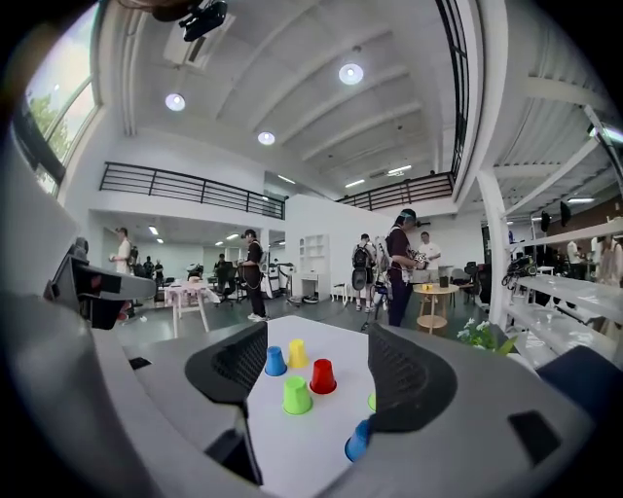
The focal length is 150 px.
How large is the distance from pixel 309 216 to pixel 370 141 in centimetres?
414.6

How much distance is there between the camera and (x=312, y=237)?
4492 millimetres

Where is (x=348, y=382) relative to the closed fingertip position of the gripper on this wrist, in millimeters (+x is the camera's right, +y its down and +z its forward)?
(100, 327, 225)

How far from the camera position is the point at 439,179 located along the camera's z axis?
12.089ft

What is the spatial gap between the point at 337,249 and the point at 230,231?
3791 mm

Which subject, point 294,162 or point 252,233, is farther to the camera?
point 294,162

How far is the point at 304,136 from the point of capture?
4870mm

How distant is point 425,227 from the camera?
453.5 centimetres

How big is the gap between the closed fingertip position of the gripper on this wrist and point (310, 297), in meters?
4.152

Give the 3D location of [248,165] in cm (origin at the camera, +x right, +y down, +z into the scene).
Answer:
(-241.0, -300.0, 454.6)

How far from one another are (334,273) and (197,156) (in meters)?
5.413

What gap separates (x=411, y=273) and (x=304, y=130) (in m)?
5.849

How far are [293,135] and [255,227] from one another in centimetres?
366.7

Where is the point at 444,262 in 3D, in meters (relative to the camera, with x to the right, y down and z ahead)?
(4.397, 0.415, 4.127)

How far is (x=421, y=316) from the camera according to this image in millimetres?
1658

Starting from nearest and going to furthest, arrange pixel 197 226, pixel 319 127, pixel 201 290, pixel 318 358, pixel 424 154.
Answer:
1. pixel 318 358
2. pixel 201 290
3. pixel 197 226
4. pixel 319 127
5. pixel 424 154

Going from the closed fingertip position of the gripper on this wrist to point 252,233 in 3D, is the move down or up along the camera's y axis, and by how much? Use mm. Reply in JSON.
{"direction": "up", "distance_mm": 348}

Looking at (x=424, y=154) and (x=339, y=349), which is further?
(x=424, y=154)

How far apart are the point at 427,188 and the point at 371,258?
345.4 cm

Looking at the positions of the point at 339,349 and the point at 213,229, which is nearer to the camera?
the point at 339,349

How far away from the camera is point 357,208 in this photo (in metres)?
3.785

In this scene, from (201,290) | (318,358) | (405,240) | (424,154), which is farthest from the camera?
(424,154)

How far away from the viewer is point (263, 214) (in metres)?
5.029

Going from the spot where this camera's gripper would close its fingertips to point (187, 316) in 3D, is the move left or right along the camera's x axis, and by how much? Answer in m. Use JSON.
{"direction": "left", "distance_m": 2.844}

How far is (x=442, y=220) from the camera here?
420.1 cm

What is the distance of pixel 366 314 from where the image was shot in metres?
2.737

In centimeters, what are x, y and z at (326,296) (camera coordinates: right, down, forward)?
(28.3, 130.5, 404.8)
